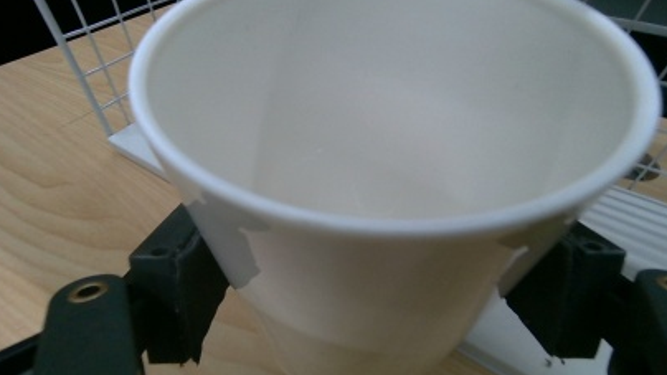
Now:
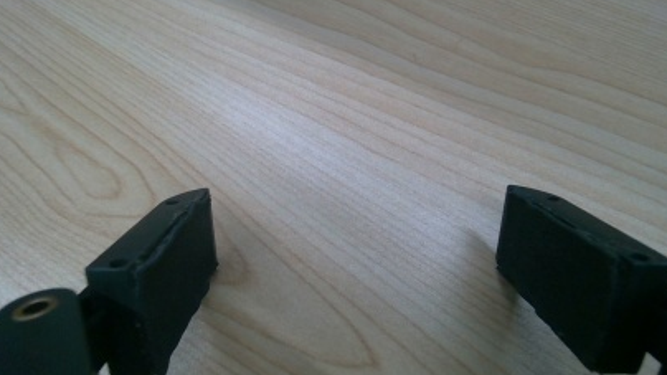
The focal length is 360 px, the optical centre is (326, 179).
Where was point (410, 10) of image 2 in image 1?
out of view
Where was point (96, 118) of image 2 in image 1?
out of view
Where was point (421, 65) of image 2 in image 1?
out of view
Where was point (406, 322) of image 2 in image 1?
out of view
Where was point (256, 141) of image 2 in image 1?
out of view
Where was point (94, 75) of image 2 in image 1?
out of view
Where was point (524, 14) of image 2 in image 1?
out of view
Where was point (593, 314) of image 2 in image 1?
on the gripper
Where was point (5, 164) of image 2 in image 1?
out of view
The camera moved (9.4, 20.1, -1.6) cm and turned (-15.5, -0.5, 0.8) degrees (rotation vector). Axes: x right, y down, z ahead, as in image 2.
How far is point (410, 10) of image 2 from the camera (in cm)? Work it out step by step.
In image 1: out of view, so can't triangulate
Estimated depth ≈ 15.5 cm
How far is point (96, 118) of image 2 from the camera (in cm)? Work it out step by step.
In image 1: out of view, so can't triangulate
Estimated depth ≈ 12.6 cm
